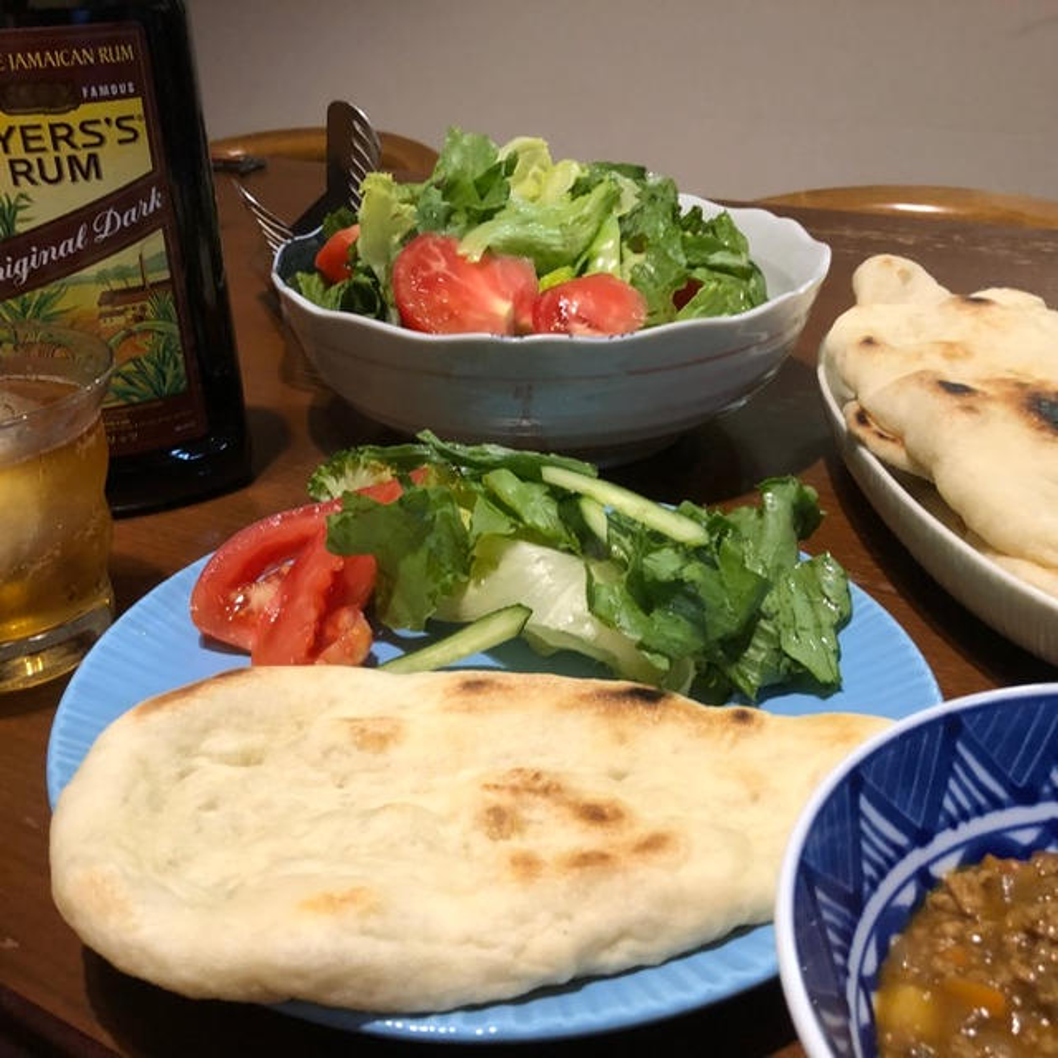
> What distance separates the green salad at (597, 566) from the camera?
Roughly 55 cm.
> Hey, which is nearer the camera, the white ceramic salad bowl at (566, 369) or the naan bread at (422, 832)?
The naan bread.
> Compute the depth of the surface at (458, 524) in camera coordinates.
Roughly 55 cm.
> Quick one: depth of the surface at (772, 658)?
Roughly 51 cm.
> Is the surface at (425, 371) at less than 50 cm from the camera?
Nope.
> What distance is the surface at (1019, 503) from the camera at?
Roughly 53 cm.
